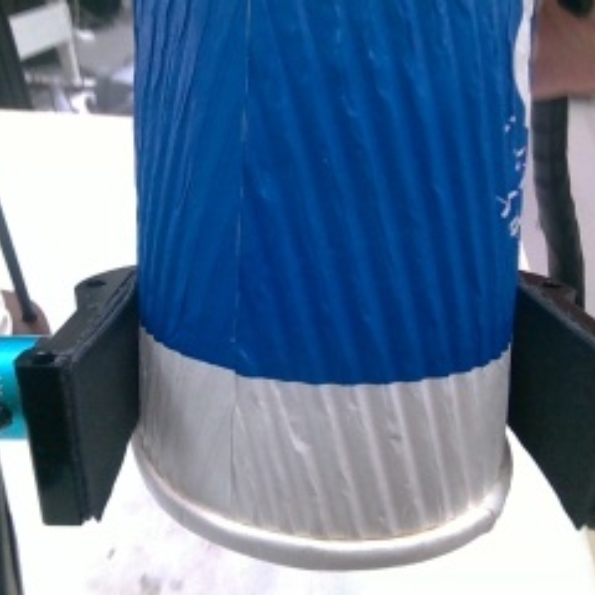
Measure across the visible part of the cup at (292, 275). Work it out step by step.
Real size: about 5.7 cm
Edges: (140, 275), (516, 275)
Size in the image = 516 - 140 = 376 px
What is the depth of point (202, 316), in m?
0.075
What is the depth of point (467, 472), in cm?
7.7
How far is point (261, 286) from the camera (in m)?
0.071
